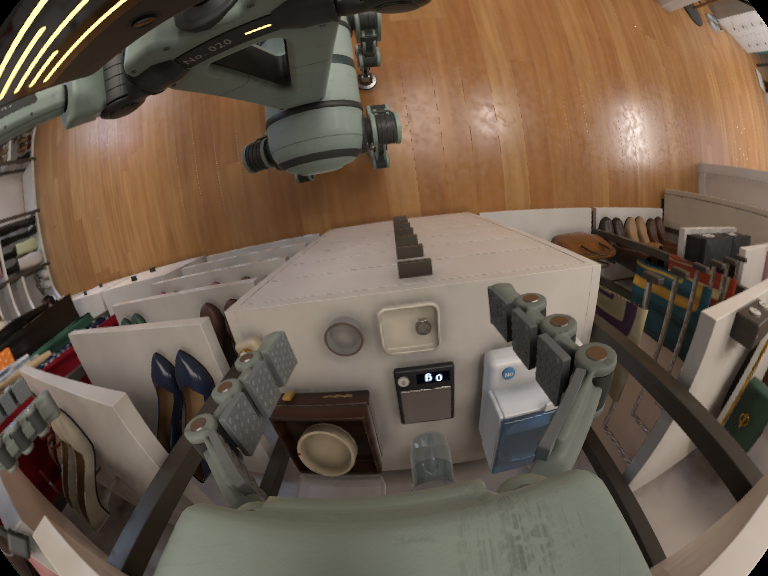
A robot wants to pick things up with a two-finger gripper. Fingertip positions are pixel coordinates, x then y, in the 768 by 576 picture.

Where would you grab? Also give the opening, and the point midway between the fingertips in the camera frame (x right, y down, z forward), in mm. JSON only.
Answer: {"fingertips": [[319, 326], [370, 341]], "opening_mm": 82, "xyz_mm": [-60, 70, 423]}

